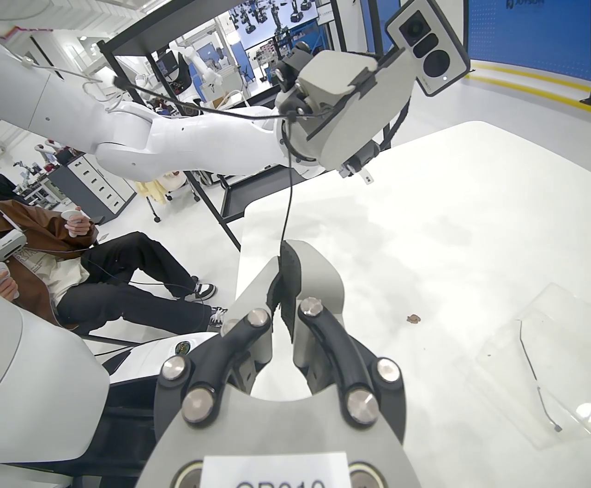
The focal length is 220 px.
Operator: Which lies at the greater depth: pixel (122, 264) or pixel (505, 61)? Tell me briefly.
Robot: Between pixel (122, 264) and pixel (505, 61), the more distant from the lens is pixel (505, 61).
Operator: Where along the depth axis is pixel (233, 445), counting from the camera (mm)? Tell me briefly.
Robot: Measured from the camera, pixel (233, 445) is 53 mm away.
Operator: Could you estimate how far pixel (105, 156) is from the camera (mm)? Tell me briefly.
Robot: Pixel (105, 156) has a depth from the camera of 344 mm.
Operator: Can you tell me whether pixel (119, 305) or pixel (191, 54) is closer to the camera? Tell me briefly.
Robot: Looking at pixel (119, 305) and pixel (191, 54), the camera sits closer to pixel (119, 305).
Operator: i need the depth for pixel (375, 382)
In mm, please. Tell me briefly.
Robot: From where the picture was taken, pixel (375, 382) is about 67 mm away.
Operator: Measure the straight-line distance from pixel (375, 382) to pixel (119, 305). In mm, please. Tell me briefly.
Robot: The actual distance between pixel (375, 382) and pixel (119, 305) is close to 1038 mm.
